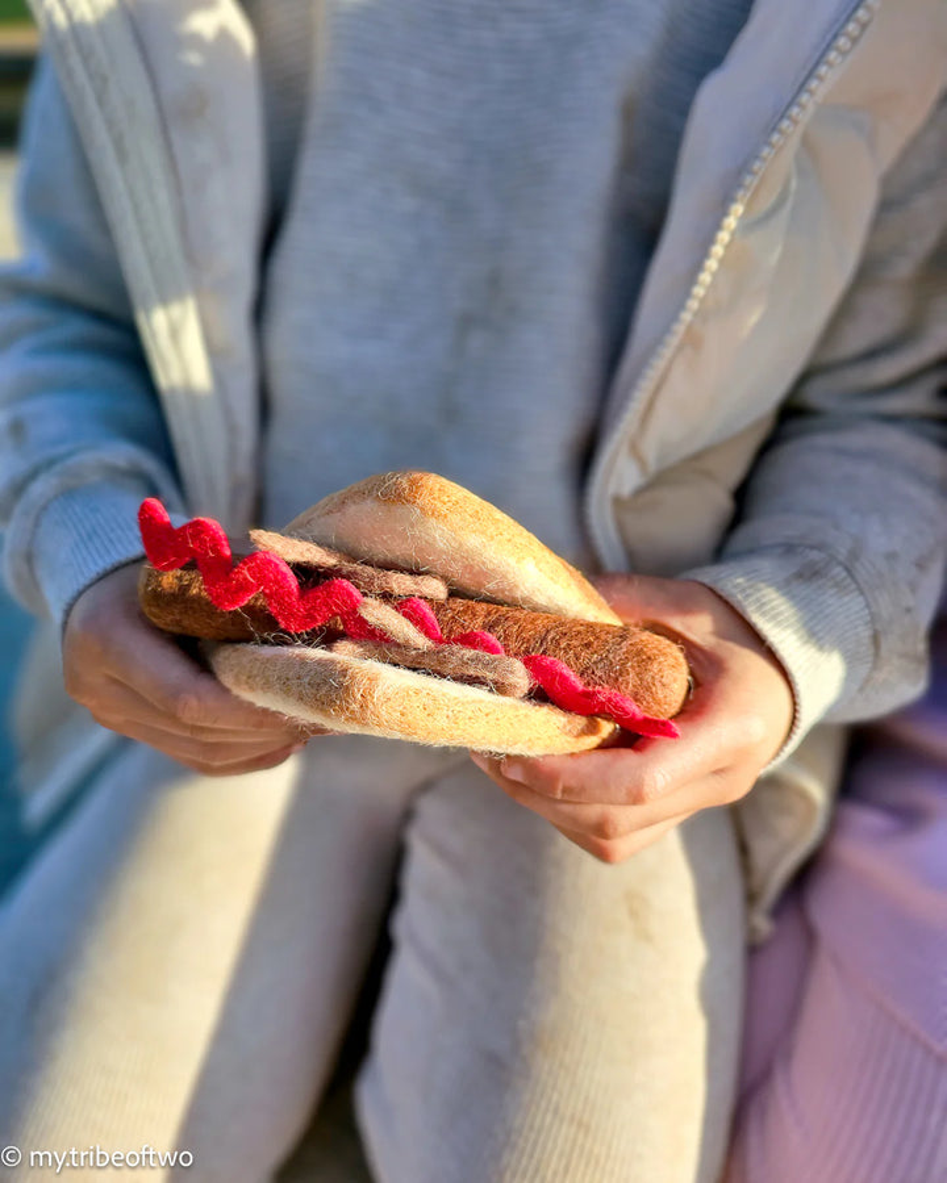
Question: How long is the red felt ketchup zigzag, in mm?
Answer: 156

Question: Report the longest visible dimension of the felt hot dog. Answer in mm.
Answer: 152

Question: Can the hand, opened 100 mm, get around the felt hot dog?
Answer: Yep

